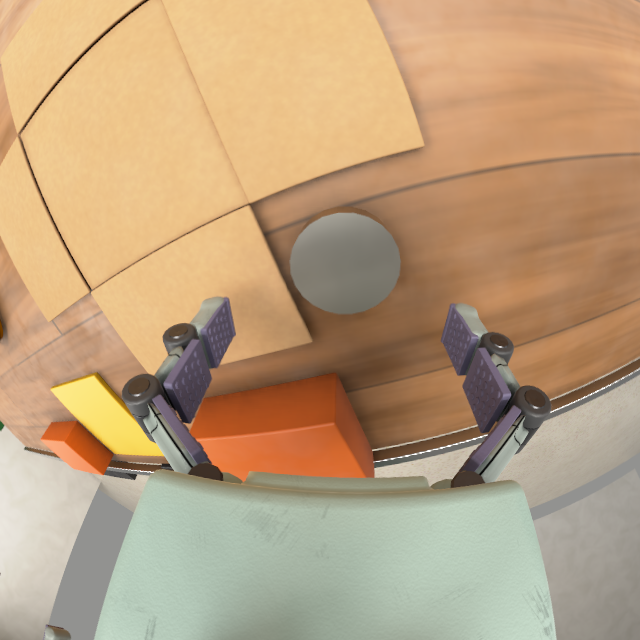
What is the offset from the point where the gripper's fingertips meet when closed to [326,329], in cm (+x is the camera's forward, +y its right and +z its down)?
(6.0, -0.5, 0.7)

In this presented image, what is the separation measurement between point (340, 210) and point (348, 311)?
0.058 metres

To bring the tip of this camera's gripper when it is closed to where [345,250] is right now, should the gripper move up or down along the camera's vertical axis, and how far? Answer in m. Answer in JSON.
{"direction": "up", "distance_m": 0.035}

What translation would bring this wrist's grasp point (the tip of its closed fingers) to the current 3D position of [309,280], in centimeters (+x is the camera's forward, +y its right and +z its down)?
(2.0, -1.5, -2.1)

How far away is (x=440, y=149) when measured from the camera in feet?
0.425

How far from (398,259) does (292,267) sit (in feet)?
0.188

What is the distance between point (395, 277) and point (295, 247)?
0.186ft

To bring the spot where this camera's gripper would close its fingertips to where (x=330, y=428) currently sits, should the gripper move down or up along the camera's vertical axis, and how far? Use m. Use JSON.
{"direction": "down", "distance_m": 0.072}

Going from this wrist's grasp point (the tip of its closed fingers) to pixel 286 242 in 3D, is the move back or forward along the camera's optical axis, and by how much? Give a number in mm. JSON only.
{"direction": "forward", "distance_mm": 27}

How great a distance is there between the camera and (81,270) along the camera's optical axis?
7.04 inches

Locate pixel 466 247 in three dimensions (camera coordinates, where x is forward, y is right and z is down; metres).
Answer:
(0.160, 0.090, -0.044)

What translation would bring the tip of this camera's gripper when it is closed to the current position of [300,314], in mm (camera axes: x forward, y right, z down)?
(49, -22, -3)

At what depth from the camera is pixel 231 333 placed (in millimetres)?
142

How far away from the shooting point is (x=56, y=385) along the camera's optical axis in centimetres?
27.8

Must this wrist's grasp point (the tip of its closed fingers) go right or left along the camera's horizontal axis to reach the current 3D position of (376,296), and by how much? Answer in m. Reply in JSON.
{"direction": "right", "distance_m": 0.023}

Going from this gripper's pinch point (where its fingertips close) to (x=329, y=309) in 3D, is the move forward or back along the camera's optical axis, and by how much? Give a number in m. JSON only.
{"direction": "forward", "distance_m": 0.030}

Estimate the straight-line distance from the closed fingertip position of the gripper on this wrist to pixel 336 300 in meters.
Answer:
0.028

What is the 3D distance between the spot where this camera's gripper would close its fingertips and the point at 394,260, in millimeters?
45

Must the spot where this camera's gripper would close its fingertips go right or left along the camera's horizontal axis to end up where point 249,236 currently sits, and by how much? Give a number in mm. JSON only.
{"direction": "left", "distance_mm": 50}

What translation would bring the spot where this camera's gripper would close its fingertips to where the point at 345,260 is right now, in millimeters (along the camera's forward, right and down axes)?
(12, 4, -31)
